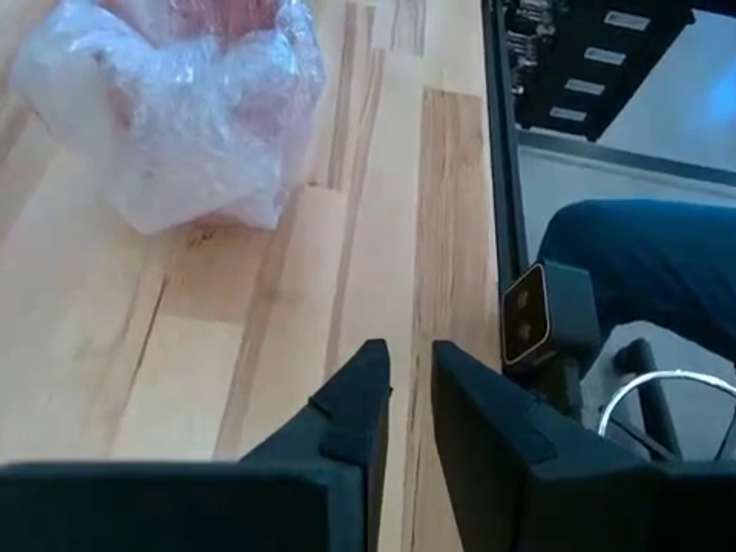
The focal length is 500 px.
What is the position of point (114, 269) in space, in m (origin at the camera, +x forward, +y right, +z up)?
(0.263, -0.135, 0.004)

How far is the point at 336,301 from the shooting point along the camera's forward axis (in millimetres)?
274

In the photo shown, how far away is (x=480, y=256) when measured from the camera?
12.01 inches

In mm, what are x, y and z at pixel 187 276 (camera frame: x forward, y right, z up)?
(268, -97, 0)

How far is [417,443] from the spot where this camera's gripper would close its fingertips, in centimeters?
14.4

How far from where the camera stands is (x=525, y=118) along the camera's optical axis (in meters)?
0.630

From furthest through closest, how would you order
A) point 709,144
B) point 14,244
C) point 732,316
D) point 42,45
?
1. point 709,144
2. point 732,316
3. point 14,244
4. point 42,45

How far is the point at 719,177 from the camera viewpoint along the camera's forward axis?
5.142 ft

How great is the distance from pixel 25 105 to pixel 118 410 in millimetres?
216

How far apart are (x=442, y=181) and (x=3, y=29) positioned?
12.74 inches

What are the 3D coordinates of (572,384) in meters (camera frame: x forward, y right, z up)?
(0.228, 0.095, -0.050)

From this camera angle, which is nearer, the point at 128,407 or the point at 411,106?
the point at 128,407

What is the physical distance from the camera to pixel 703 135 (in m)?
1.670

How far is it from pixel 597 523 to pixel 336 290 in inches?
9.32

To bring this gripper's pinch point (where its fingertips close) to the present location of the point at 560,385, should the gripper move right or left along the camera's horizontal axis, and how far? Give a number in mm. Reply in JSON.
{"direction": "right", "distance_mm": 80}

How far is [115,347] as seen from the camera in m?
0.241

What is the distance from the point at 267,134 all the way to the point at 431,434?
6.44 inches

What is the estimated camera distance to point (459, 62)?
40.5 centimetres

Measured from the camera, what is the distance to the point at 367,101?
1.192 ft

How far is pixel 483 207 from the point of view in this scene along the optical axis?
32.7 centimetres

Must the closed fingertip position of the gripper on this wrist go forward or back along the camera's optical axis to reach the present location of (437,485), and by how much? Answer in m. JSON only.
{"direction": "forward", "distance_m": 0.121}

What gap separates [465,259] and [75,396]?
0.218 metres

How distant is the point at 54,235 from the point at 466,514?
27.1cm

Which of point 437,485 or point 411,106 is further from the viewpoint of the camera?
point 411,106

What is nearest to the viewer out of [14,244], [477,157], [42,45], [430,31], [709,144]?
[42,45]

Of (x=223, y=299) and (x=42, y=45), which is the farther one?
(x=223, y=299)

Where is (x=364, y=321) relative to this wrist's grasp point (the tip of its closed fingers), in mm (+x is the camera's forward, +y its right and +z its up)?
(161, -12, -4)
